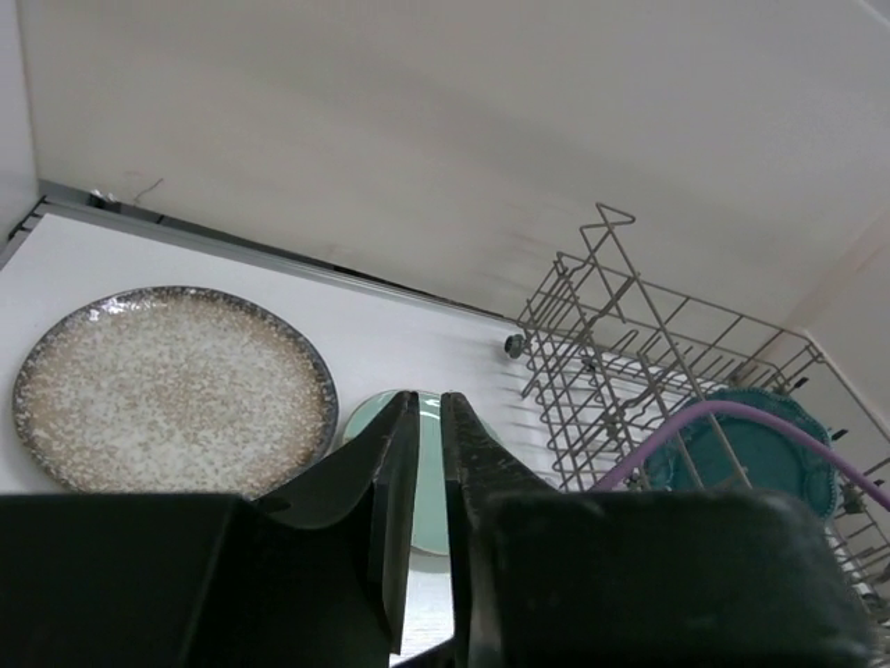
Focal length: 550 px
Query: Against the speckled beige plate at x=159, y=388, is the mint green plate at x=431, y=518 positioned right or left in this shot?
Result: right
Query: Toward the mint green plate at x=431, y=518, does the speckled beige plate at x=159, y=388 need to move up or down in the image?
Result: down
